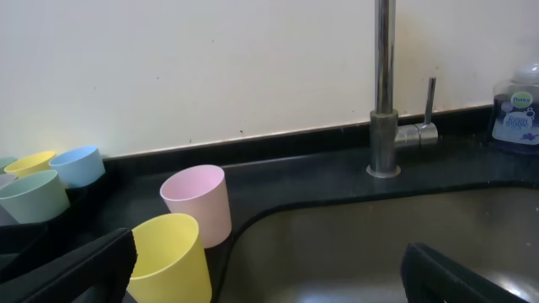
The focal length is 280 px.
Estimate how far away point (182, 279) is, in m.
0.219
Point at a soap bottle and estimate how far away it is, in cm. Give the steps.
Pixel: (514, 130)
Edge pixels: (514, 73), (514, 151)
Size in pixels = 151 - 73 = 78 px
Real size ≈ 11.1 cm
Distance = focal length × real size / size in pixels = 280 × 11.1 / 78 = 39.8 cm
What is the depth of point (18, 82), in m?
0.489
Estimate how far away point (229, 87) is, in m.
0.463
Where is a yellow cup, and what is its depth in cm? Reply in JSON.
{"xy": [169, 279], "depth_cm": 21.2}
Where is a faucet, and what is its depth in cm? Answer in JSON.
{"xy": [392, 137], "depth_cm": 36.9}
